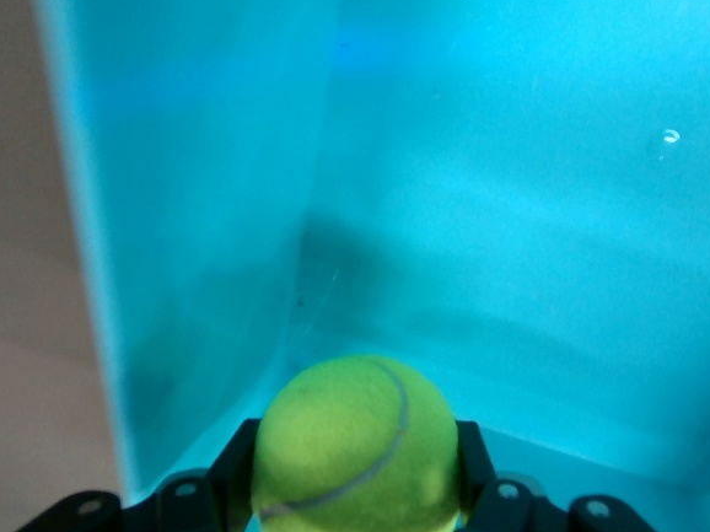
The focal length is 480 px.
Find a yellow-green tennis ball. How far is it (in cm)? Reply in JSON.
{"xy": [358, 469], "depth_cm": 12.2}
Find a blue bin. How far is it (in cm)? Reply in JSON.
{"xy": [505, 182], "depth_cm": 16.7}
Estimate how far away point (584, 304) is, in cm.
18.8
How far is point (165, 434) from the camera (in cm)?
13.5
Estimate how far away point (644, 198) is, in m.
0.161
